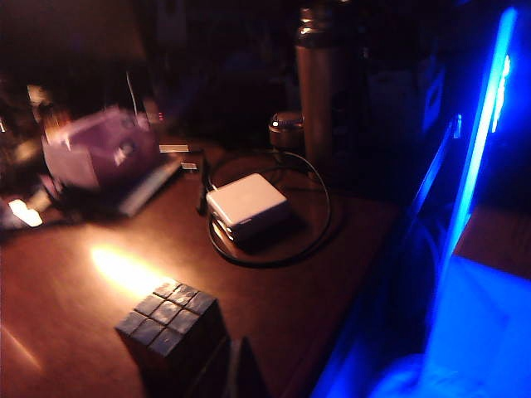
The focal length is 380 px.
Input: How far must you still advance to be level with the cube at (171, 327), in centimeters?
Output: 13
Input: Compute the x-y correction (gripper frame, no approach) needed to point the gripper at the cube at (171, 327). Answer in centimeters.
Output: 7 left; 15 down
